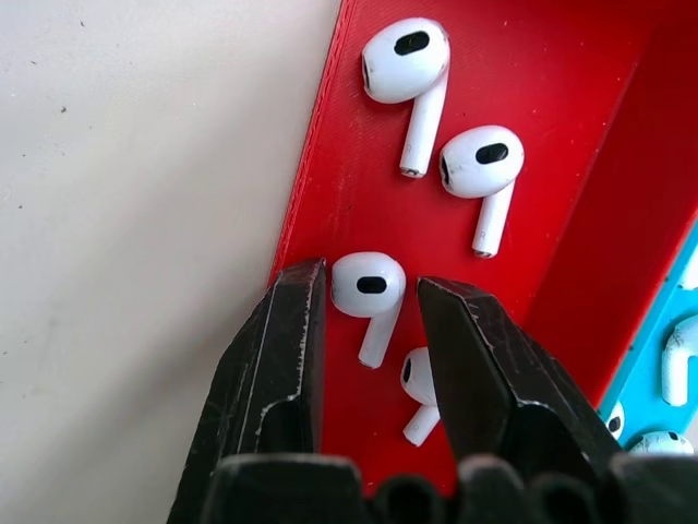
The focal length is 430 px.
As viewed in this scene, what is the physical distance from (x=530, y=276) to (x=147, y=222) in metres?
0.09

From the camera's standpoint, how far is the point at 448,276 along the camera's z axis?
111mm

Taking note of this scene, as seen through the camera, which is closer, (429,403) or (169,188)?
(169,188)

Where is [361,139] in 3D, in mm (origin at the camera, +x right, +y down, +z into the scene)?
(4, -27, 97)

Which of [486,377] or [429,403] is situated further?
[429,403]

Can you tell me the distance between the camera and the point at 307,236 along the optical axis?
102 millimetres

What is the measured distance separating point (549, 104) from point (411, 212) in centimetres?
4.1

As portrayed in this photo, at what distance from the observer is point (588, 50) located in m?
0.10

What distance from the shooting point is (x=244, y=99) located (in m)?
0.09

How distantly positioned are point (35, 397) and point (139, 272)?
0.04 metres

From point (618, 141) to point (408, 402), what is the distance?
0.278 feet

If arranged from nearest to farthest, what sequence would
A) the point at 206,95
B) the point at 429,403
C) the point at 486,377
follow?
the point at 486,377, the point at 206,95, the point at 429,403

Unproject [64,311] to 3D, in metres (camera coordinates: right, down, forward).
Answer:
(-0.061, 0.011, 0.094)

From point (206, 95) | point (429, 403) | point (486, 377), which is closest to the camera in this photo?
point (486, 377)

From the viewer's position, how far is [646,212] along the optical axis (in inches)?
3.71

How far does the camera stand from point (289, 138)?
0.09 meters

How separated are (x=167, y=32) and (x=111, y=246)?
0.147 ft

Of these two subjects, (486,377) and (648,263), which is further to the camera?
(648,263)

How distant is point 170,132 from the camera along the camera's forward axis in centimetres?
8.7

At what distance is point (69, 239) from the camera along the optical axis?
0.09m

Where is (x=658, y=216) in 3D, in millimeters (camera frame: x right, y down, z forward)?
(68, -10, 92)

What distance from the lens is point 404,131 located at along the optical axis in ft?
0.32
